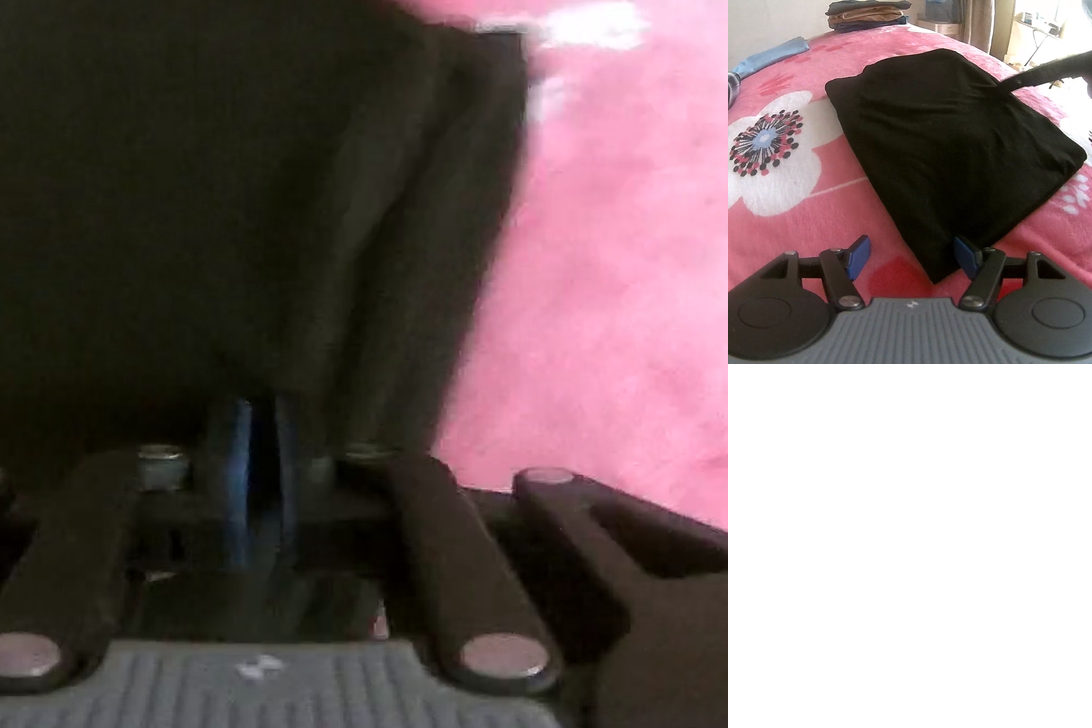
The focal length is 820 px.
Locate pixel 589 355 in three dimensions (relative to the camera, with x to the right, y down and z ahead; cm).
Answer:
(5.3, -0.1, 19.0)

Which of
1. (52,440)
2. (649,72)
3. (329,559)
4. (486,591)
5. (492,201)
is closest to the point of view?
(486,591)

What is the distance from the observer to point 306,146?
0.669ft

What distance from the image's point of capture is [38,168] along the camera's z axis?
0.688ft

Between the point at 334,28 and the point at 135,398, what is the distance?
11.9 cm

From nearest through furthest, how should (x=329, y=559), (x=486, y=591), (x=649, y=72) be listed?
(x=486, y=591), (x=329, y=559), (x=649, y=72)

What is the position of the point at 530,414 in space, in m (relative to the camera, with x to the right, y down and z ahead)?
(0.037, 0.012, 0.182)

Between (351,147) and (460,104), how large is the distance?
3.6 cm

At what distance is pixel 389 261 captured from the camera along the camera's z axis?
0.189m

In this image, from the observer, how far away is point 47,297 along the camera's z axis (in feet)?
0.620

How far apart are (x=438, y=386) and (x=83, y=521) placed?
11.2 centimetres

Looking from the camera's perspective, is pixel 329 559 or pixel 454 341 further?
pixel 454 341

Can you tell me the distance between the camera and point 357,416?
173 millimetres

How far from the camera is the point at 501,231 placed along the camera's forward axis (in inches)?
8.00

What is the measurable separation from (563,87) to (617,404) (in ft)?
0.354

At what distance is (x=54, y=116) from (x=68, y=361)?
83 millimetres

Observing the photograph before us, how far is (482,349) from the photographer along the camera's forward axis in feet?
0.623

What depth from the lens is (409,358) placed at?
18.2cm

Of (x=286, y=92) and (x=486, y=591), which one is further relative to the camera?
(x=286, y=92)

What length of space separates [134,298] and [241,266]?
0.026m

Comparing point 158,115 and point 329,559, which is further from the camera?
point 158,115

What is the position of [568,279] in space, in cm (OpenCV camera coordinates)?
(5.1, -1.9, 20.0)

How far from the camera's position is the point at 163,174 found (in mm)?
205
